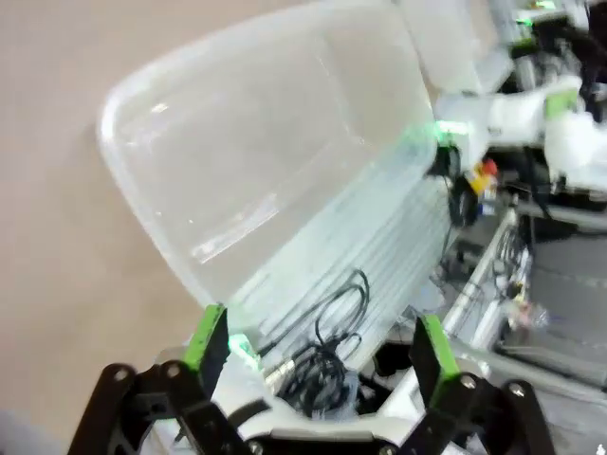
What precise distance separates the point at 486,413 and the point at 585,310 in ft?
8.565

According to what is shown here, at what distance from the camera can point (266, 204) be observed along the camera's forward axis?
14.99 inches

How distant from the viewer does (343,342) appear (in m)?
0.711

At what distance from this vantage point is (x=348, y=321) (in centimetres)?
71.6

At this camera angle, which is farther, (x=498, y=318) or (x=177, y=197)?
(x=498, y=318)

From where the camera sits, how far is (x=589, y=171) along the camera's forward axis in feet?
1.713

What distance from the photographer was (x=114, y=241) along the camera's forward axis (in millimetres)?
284

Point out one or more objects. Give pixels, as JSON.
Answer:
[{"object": "clear tub", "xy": [275, 142]}]

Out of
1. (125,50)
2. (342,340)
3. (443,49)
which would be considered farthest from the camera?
(342,340)

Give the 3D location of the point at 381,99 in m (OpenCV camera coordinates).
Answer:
(0.115, -0.197, 0.473)

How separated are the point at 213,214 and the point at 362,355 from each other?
1.881ft

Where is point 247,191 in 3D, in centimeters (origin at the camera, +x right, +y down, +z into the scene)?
(-6.0, -4.4, 36.3)

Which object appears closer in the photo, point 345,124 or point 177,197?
point 177,197

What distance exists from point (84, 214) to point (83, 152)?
0.056 m

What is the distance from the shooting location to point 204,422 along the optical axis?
7.6 cm

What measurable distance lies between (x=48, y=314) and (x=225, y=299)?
0.190m

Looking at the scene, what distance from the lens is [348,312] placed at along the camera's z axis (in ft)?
2.336

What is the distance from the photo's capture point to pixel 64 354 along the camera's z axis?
0.860 feet
